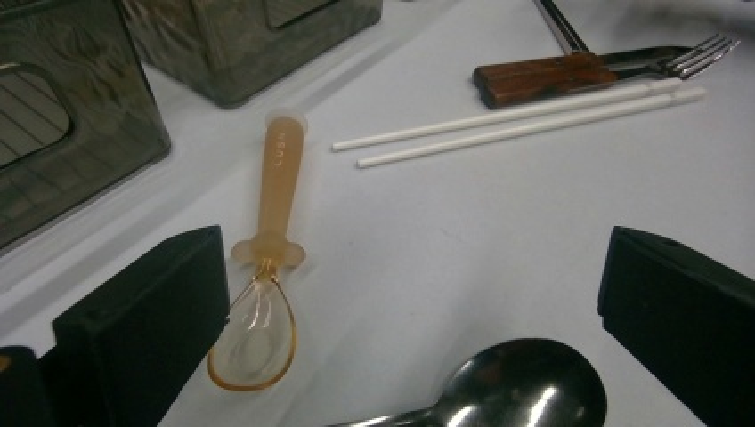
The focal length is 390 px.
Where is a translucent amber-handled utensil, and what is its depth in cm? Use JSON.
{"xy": [250, 360], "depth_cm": 13.3}
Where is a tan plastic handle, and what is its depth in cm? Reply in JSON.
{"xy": [267, 249], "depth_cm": 14.7}
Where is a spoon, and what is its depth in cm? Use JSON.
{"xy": [527, 385], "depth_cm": 11.9}
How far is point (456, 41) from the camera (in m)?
0.278
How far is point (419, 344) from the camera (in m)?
0.142
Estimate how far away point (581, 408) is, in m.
0.114
